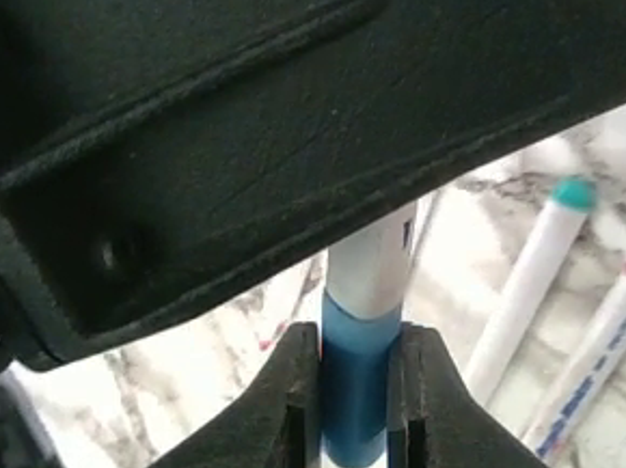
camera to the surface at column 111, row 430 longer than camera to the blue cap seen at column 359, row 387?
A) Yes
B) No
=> A)
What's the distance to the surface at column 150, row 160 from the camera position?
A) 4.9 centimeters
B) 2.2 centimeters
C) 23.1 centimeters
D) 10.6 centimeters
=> D)
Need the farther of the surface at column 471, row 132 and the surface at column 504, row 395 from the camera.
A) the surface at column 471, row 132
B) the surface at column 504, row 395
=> B)
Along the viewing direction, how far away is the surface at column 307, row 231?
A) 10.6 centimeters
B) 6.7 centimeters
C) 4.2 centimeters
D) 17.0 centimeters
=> A)
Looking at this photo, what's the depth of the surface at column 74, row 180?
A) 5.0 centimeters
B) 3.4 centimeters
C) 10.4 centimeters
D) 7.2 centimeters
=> C)
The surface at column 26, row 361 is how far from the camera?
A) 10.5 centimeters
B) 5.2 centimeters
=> A)
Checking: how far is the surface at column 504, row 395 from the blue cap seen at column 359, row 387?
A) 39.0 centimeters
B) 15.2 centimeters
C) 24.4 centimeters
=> B)
